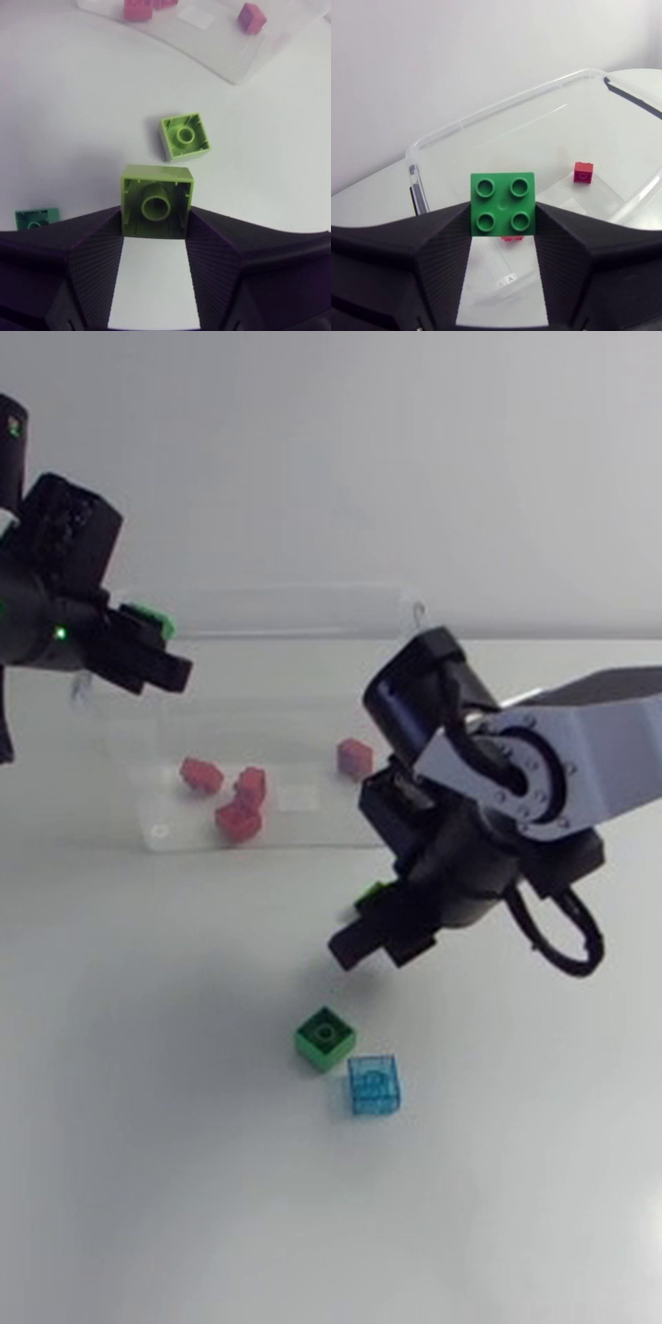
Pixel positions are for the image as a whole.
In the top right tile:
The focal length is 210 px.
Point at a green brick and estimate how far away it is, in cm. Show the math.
Position in the image: (503, 203)
Edges: (471, 204), (534, 204)
Span in pixels = 534 - 471 = 63 px
True span ≈ 3.1 cm
Distance from the camera = focal length * true span / span in pixels = 210 * 3.1 / 63 = 10.3 cm
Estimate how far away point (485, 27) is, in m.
0.409
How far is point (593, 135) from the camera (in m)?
0.340
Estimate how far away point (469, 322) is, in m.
0.210
